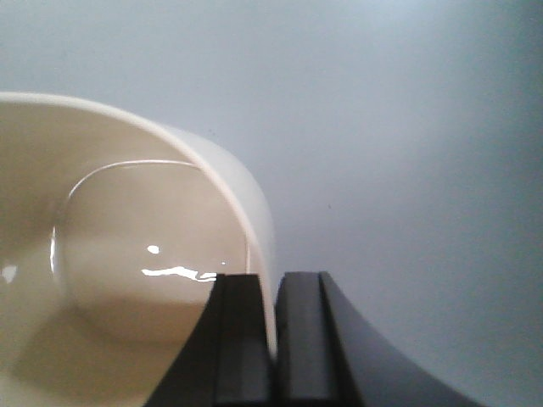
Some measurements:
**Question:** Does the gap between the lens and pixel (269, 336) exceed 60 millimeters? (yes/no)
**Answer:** Yes.

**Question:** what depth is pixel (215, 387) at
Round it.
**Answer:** 7 centimeters.

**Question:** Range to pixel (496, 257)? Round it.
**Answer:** 138 centimeters.

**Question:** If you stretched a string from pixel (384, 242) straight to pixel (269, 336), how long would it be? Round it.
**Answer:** 110 centimeters.

